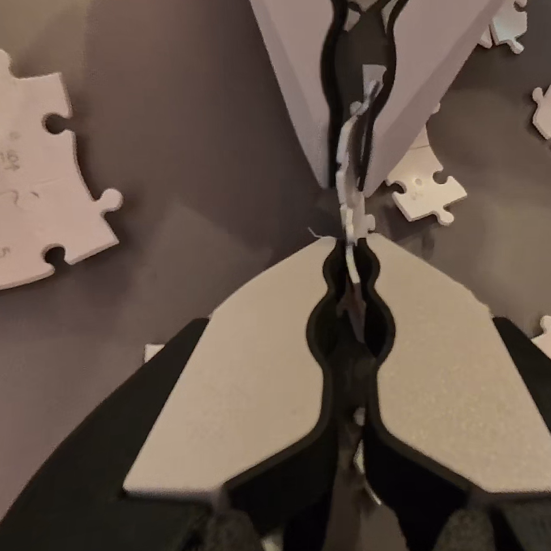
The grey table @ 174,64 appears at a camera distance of 15.0cm.
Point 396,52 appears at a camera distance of 10.8cm.
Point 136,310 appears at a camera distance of 13.7cm.
